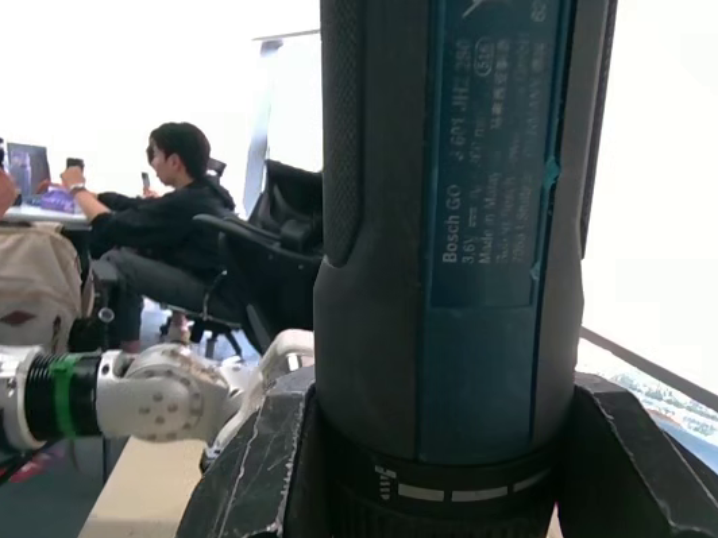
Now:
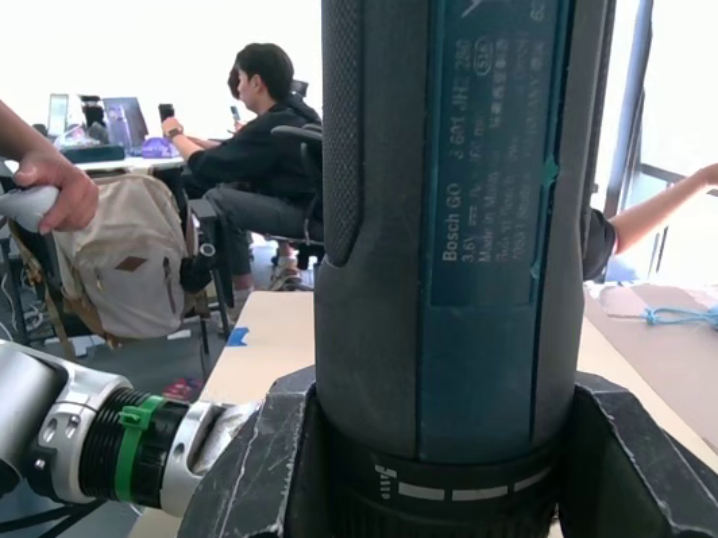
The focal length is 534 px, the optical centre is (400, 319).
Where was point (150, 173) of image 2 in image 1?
[58, 231]
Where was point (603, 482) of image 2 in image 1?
on the gripper
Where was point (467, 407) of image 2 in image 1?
moved
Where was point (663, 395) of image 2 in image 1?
hidden
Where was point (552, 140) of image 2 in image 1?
on the gripper
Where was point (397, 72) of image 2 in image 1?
on the gripper
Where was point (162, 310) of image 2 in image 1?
hidden
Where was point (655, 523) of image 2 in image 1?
on the gripper
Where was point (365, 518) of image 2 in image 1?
on the gripper
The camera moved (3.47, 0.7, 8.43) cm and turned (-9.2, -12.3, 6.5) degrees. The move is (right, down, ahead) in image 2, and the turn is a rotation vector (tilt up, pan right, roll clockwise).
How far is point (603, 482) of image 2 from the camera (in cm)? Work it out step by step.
In image 1: it moves with the camera, so can't triangulate
Depth ≈ 6.9 cm
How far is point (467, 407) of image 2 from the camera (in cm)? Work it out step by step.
In image 1: it moved, so can't triangulate
Depth ≈ 6.6 cm
